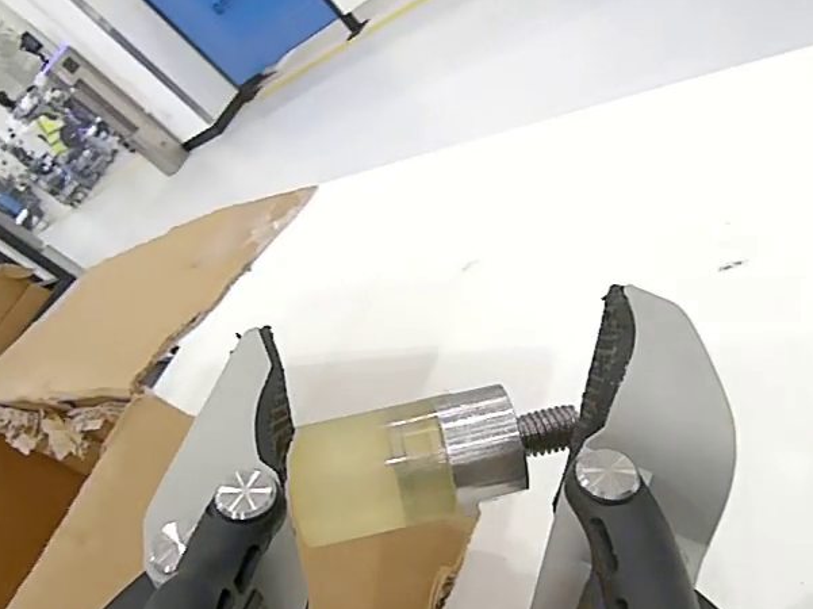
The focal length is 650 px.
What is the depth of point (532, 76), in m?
2.053
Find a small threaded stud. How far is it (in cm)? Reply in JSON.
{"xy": [430, 459], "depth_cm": 11.9}
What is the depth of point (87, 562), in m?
0.189
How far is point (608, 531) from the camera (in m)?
0.079
